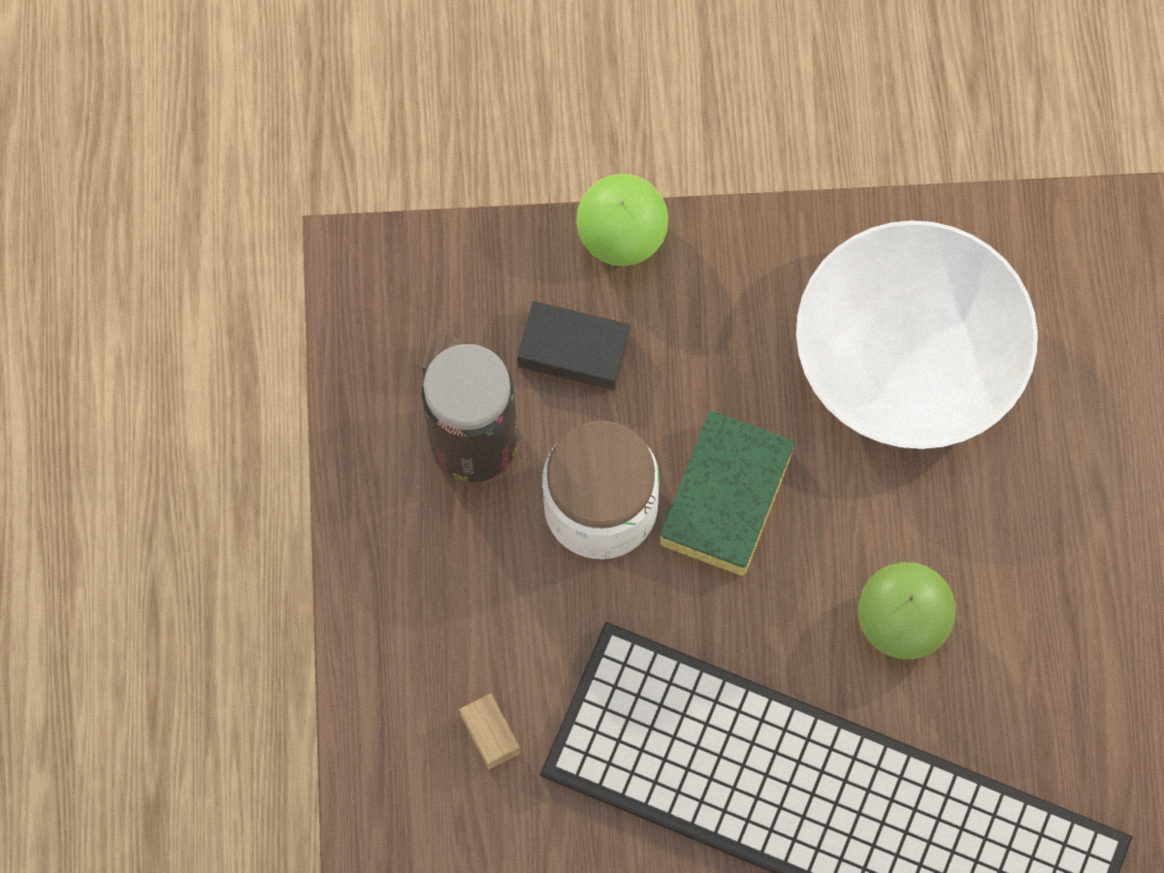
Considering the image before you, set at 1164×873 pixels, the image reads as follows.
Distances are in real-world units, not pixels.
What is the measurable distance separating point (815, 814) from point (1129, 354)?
0.46m

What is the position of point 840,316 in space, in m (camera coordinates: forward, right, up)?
(2.573, 0.206, 0.095)

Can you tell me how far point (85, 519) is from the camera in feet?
10.79

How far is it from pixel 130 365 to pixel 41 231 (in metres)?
0.18

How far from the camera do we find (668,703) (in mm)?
2477

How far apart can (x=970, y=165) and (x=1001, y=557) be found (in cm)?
95.1

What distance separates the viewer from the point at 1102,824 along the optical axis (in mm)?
2452

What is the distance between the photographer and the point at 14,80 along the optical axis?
11.259ft

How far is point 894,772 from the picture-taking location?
8.072ft

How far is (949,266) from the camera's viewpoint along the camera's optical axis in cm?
257.4

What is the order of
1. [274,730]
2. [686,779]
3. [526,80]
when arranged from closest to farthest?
[686,779]
[274,730]
[526,80]

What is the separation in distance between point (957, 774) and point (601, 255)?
495mm

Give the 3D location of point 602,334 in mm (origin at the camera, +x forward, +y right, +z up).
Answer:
(2558, 17, 81)

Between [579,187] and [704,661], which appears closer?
[704,661]

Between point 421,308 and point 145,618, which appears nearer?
point 421,308

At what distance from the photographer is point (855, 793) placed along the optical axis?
245.6 cm

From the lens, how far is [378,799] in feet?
8.12

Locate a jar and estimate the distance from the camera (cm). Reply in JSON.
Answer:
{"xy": [470, 412], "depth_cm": 241.0}

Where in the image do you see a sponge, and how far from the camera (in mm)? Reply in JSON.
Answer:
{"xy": [727, 493], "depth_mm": 2513}
